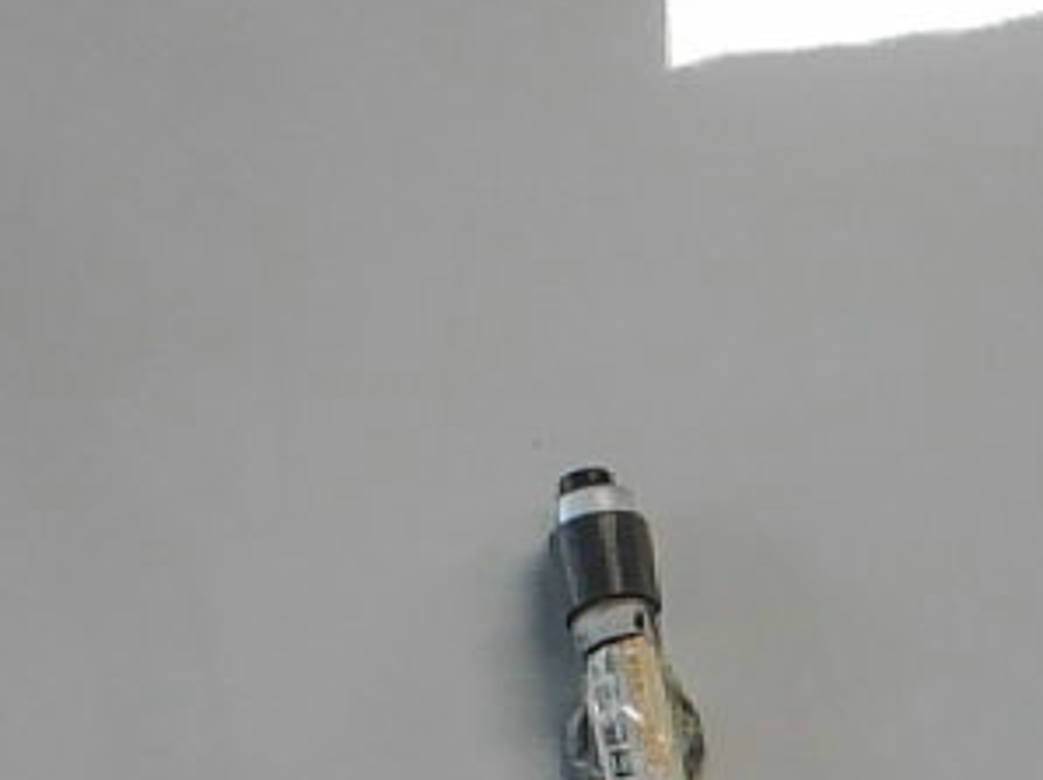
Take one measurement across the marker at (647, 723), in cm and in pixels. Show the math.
Physical size ≈ 2.9 cm
Opposite edges: (570, 731), (699, 718)
Apparent size = sqrt((699 - 570)^2 + (731 - 718)^2) = 130 px
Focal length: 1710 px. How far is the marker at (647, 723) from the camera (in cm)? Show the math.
Depth = focal length * physical size / apparent size = 1710 * 2.9 / 130 = 38.1 cm
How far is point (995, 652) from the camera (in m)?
0.391
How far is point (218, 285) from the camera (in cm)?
42.5
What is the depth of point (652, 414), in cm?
41.0
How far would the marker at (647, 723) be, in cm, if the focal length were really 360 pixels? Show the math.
Depth = focal length * physical size / apparent size = 360 * 2.9 / 130 = 8.0 cm
